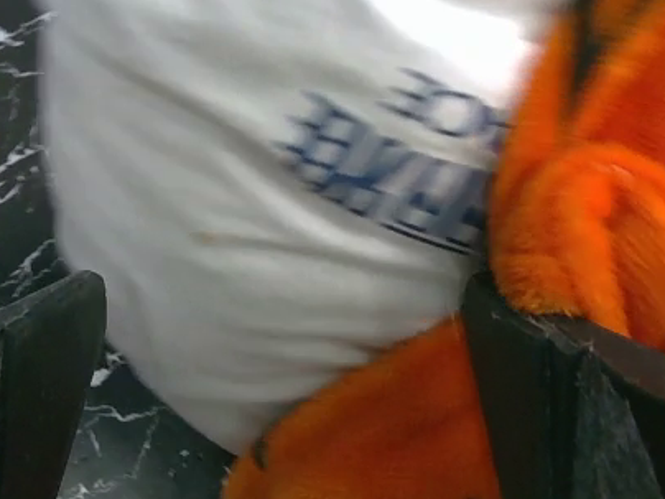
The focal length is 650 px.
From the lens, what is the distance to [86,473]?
0.380 meters

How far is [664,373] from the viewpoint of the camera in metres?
0.081

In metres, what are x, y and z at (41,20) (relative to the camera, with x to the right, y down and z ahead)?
(-0.214, -0.168, 0.461)

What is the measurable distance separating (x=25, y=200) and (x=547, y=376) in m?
0.399

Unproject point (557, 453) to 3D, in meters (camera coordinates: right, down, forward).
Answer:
(0.033, 0.030, 0.098)

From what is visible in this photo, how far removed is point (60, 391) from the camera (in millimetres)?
128

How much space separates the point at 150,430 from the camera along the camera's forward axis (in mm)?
394

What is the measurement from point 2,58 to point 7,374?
1.352ft

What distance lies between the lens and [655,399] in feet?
0.237

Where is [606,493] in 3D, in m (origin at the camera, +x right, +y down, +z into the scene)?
(0.036, 0.032, 0.086)

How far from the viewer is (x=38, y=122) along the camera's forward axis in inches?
17.18

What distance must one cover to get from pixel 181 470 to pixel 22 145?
9.34 inches

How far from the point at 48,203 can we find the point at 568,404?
399mm

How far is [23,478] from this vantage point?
0.378 feet

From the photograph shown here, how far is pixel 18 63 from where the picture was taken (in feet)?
1.464

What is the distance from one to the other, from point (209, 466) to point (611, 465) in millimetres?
346

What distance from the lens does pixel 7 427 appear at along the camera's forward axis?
0.356ft
